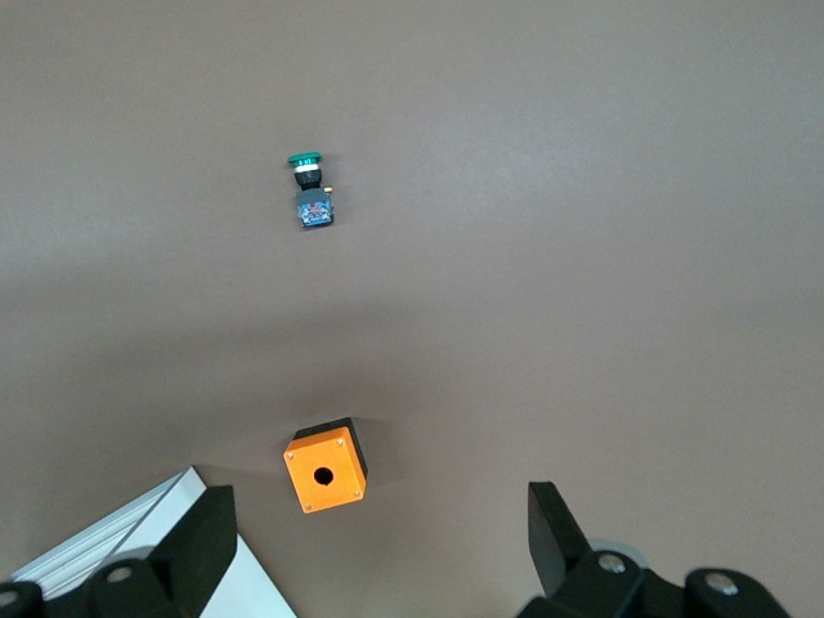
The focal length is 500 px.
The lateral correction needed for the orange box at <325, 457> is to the left.
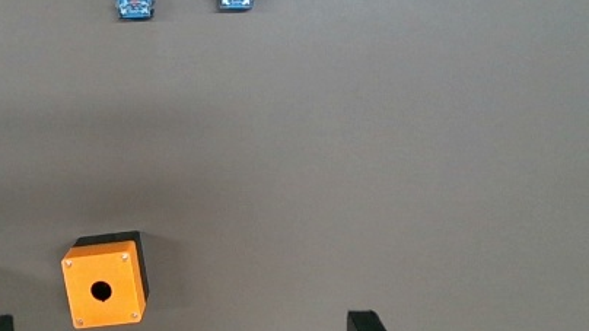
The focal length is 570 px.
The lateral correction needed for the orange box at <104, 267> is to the left.
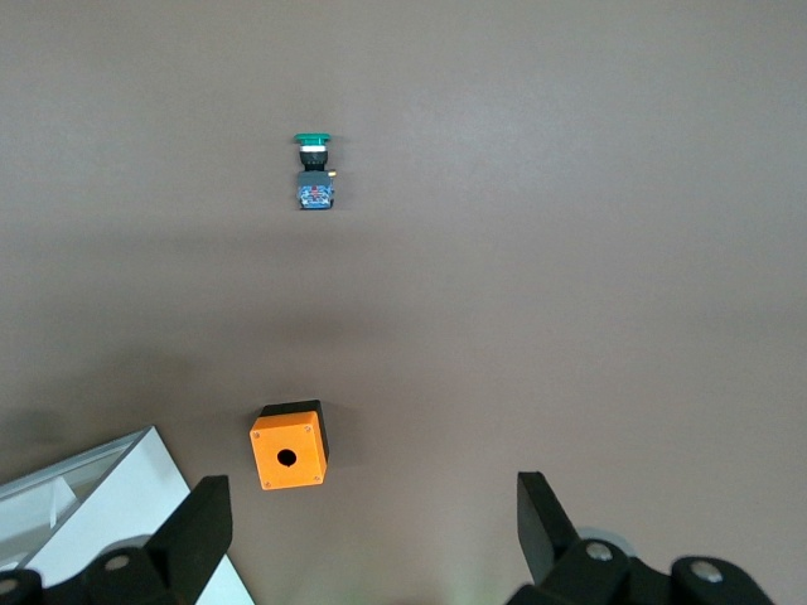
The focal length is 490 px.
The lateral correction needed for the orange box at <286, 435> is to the left.
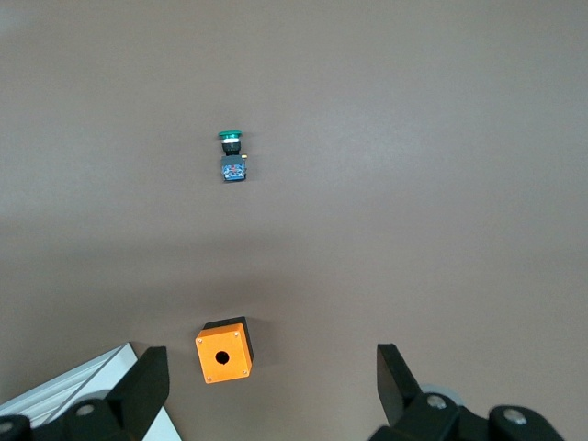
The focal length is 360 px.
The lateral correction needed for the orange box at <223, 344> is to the left.
